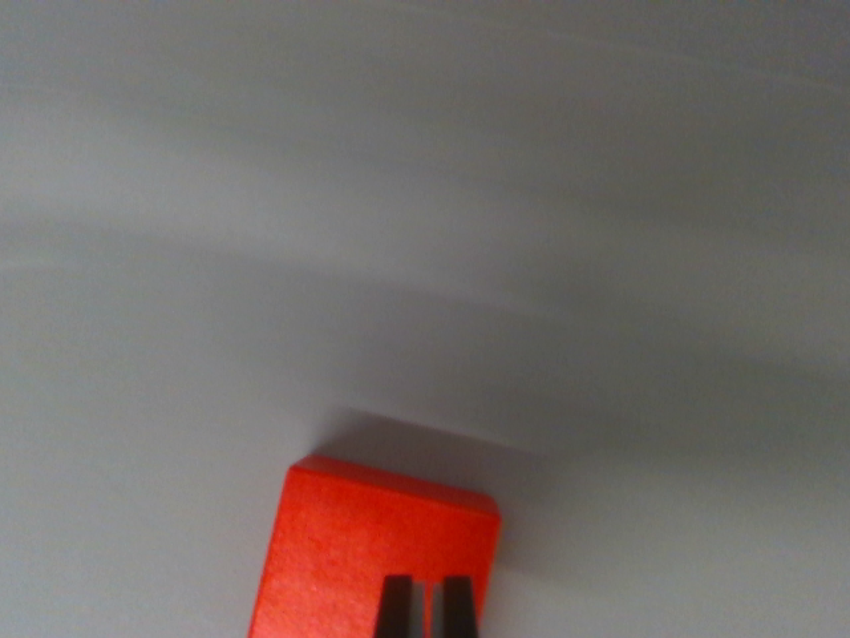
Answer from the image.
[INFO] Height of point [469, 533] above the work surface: 19 millimetres
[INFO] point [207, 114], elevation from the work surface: 0 millimetres
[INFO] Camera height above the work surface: 184 millimetres
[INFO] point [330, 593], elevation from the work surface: 21 millimetres
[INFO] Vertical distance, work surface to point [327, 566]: 21 millimetres
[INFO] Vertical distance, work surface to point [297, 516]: 20 millimetres
